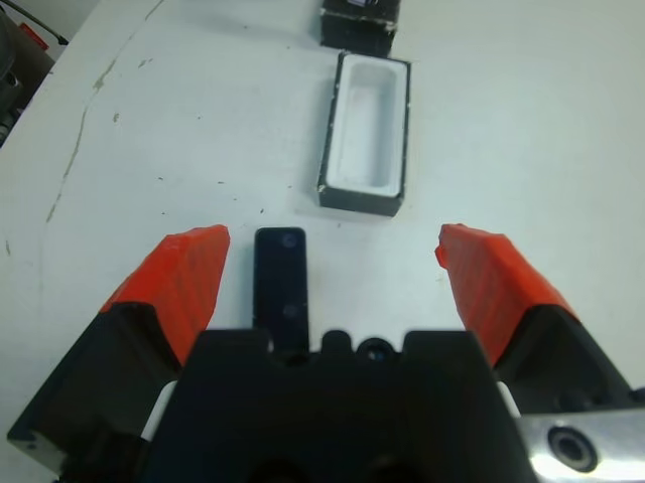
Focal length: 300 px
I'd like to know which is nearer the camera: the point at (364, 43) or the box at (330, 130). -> the box at (330, 130)
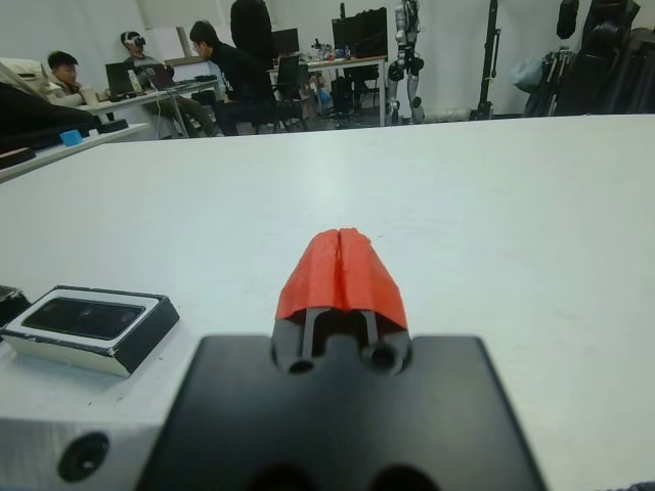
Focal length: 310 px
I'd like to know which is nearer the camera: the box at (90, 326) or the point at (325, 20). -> the box at (90, 326)
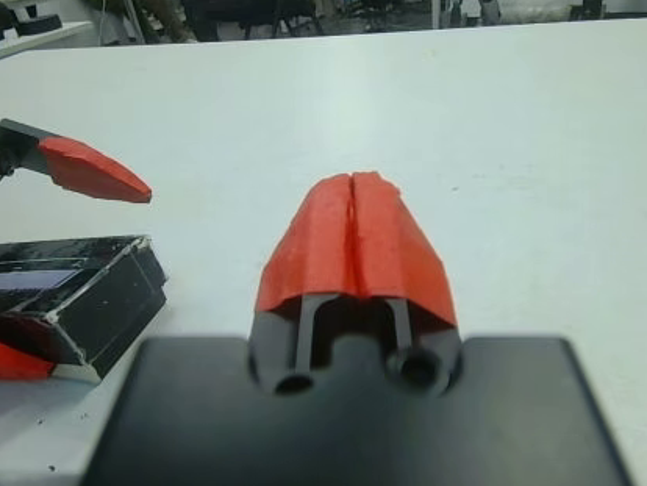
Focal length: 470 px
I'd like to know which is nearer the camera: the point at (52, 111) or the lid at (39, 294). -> the lid at (39, 294)
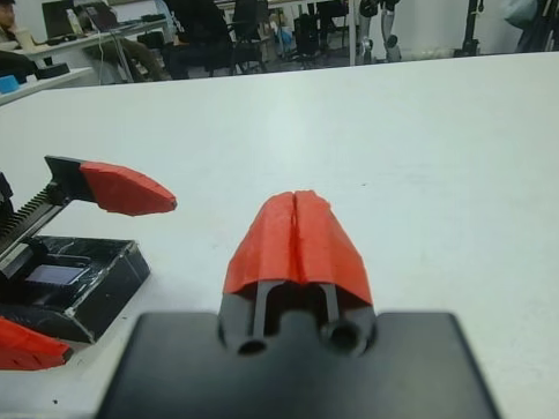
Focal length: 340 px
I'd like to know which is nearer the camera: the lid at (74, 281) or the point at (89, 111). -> the lid at (74, 281)
